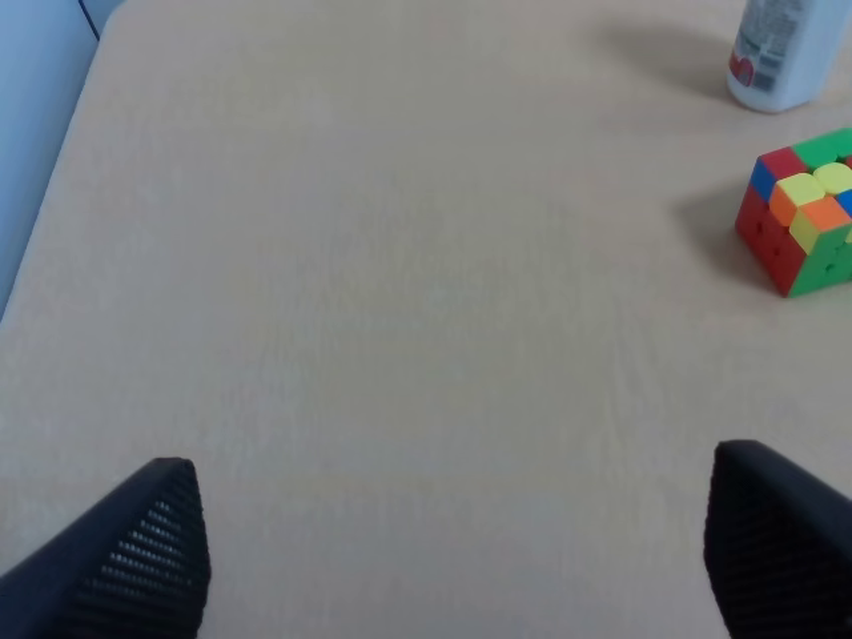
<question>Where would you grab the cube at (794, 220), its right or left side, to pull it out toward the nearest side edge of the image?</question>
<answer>Right</answer>
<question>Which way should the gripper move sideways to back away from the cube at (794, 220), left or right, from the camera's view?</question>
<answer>Left</answer>
